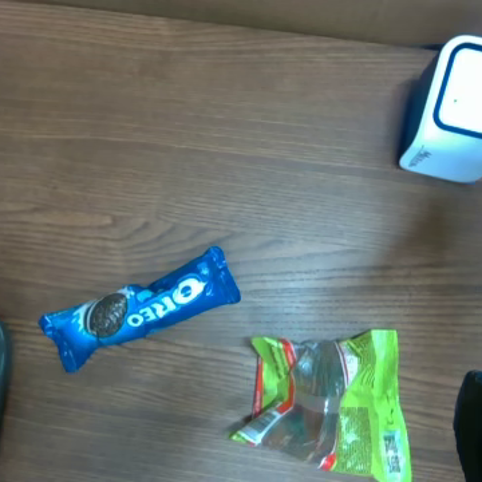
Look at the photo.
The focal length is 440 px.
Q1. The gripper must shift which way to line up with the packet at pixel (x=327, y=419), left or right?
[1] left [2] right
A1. 2

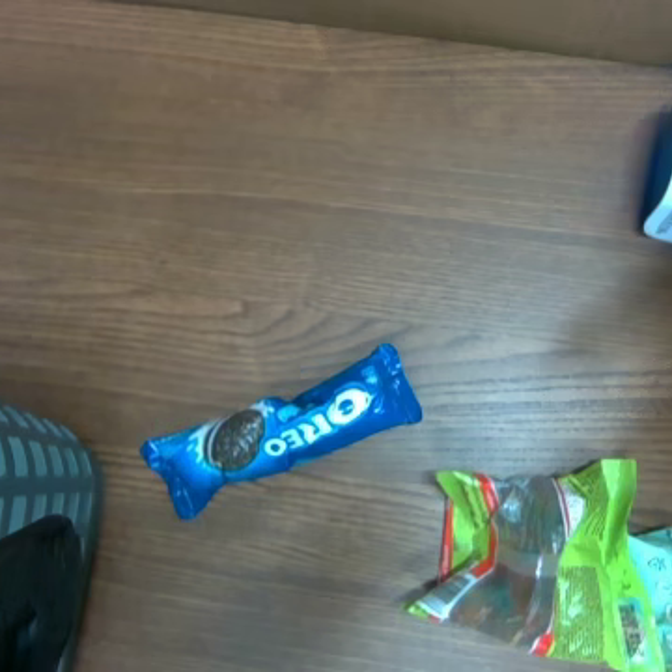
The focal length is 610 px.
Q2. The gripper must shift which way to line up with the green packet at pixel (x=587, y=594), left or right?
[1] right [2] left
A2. 1

